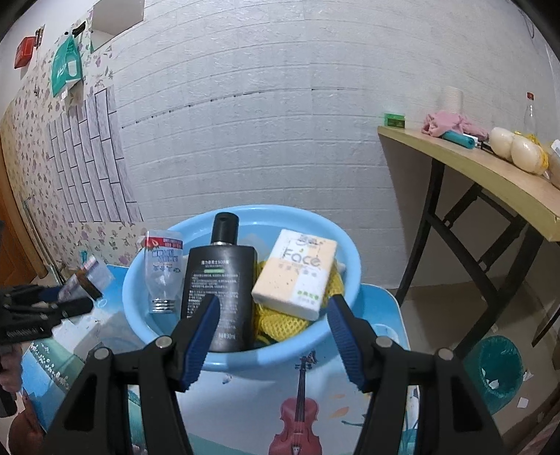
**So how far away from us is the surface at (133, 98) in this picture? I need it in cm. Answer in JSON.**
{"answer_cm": 57}

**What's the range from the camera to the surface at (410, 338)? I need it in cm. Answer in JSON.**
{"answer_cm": 71}

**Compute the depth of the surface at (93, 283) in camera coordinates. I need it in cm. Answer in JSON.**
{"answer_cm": 17}

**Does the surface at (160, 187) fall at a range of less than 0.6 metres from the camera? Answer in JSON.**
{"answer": false}

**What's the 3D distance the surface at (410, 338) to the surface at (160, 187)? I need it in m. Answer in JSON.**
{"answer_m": 1.14}

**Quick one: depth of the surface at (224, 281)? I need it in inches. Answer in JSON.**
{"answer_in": 7}

